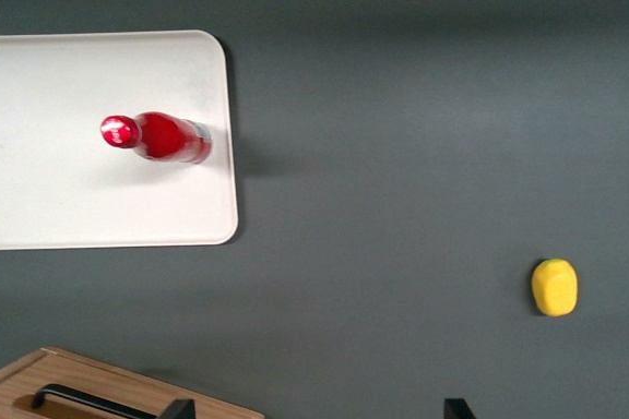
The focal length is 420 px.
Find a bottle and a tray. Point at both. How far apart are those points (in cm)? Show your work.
Bottle: at (159, 136), depth ≈ 41.4 cm
Tray: at (63, 190), depth ≈ 56.1 cm
Difference across the image ≈ 19.6 cm
Depth difference = 56.1 - 41.4 = 14.7 cm
Distance = √(difference across the image² + depth difference²) = √(19.6² + 14.7²) = 24.5 cm
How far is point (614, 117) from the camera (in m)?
0.53
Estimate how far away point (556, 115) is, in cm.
53.4
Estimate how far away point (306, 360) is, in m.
0.61
